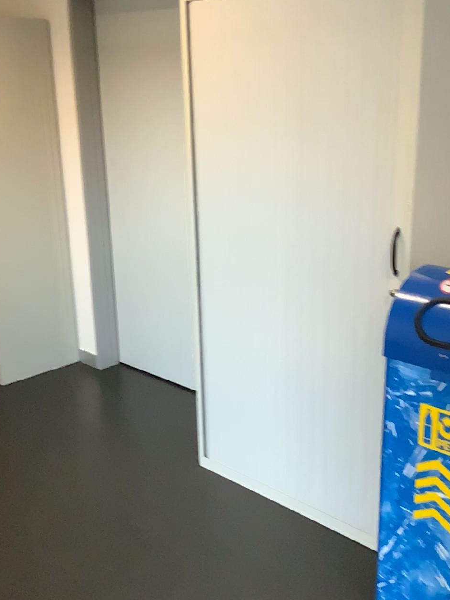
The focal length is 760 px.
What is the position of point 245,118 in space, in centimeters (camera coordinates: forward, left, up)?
(269, -7, 64)

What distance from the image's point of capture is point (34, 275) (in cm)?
425

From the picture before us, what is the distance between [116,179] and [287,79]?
6.13 feet

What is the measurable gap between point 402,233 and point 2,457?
81.8 inches

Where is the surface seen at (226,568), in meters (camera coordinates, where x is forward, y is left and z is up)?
(2.58, -0.01, -0.92)

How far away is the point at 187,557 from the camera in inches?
104

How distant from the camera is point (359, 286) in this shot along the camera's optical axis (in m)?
2.50

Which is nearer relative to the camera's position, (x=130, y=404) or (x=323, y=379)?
(x=323, y=379)

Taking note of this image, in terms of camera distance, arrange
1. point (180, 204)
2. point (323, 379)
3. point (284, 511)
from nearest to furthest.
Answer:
point (323, 379) → point (284, 511) → point (180, 204)

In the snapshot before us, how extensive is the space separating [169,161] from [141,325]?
99 cm

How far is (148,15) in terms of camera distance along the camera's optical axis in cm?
374

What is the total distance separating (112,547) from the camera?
8.88 feet

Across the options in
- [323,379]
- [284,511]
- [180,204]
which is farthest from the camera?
[180,204]

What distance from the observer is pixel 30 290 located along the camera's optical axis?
4.25m

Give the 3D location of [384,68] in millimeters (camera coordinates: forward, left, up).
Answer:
(2259, -472, 684)

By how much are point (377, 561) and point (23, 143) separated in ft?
9.23

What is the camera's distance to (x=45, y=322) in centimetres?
436

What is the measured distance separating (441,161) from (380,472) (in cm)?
98

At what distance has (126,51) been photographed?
391cm

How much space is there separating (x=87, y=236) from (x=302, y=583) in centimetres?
245

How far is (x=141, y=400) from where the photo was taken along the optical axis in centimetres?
399

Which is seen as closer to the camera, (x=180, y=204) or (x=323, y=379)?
(x=323, y=379)
